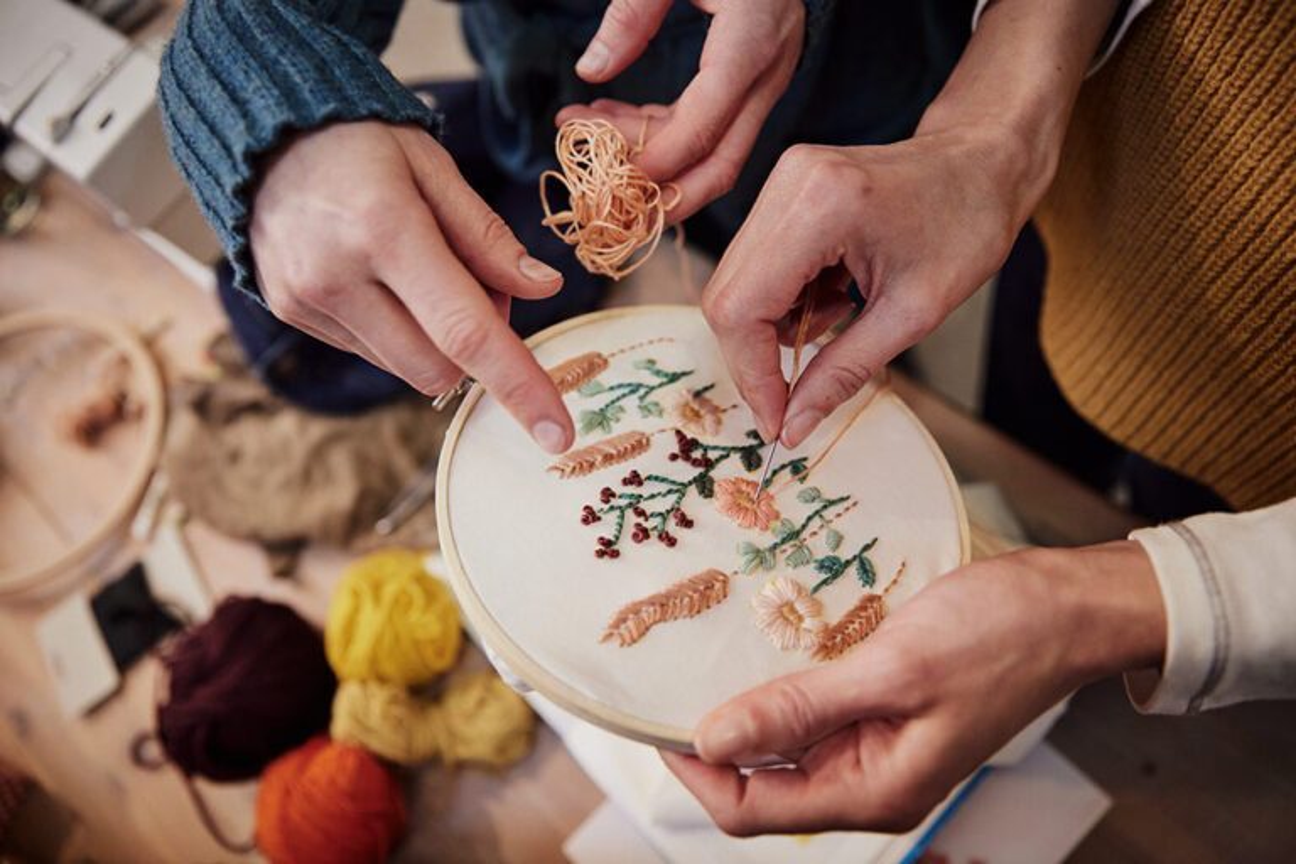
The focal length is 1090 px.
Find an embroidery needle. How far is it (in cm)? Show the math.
Position in the image: (793, 377)
Endpoints: (758, 495), (815, 282)
Apparent span = sqrt((815 - 758)^2 + (495 - 282)^2) = 220 px
Real span: about 8.0 cm
Distance = focal length * real span / apparent span = 1090 * 8.0 / 220 = 39.6 cm
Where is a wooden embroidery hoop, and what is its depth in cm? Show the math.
Position in the image: (513, 648)
Endpoints: (468, 613), (928, 436)
Apparent span = sqrt((928 - 468)^2 + (613 - 436)^2) = 493 px
Real span: about 15.8 cm
Distance = focal length * real span / apparent span = 1090 * 15.8 / 493 = 34.9 cm
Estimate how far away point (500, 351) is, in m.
0.343
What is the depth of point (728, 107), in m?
0.404
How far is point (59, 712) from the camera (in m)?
0.585
